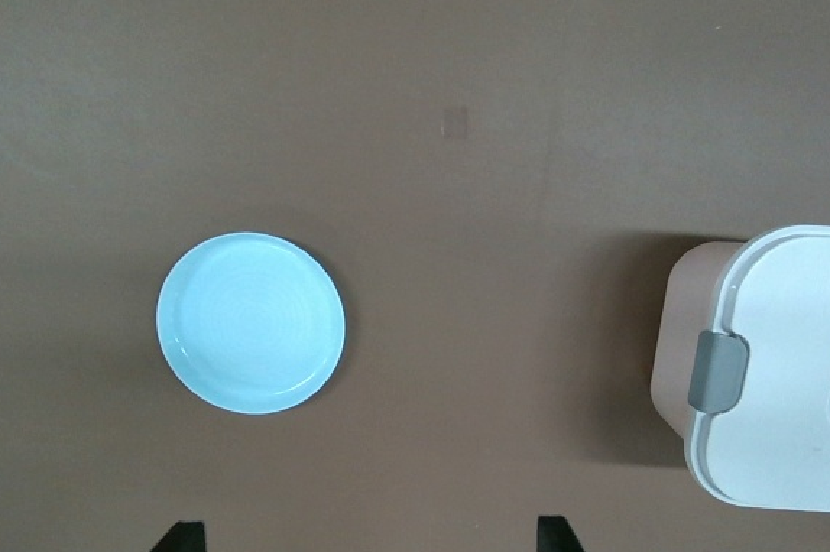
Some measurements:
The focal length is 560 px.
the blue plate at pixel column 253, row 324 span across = 18.7 cm
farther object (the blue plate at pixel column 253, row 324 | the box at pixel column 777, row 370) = The blue plate
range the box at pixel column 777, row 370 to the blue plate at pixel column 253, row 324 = 46.9 cm
